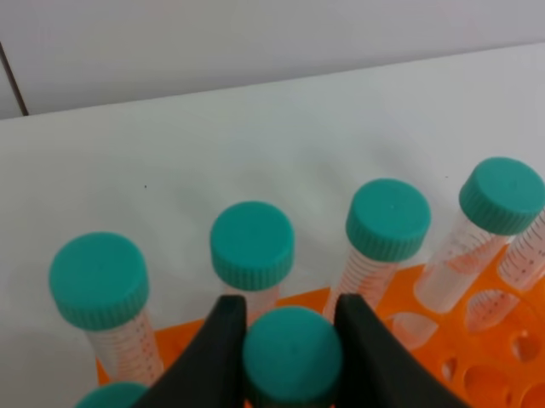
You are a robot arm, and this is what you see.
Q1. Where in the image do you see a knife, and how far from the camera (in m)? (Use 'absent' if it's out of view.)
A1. absent

Q2. Who is nearer to the camera, the surface at (275, 195) or the surface at (460, 339)? Tell me briefly.
A2. Should be the surface at (460, 339).

Q3. Report the depth value at the test tube @ (292, 356). Tell me briefly. (Use 'absent' if it's out of view.)
A3. It's 0.102 m away.

Q4. The surface at (88, 236) closer than 0.07 m to the lens? Write 1 for yes and 0 for no.
A4. 0

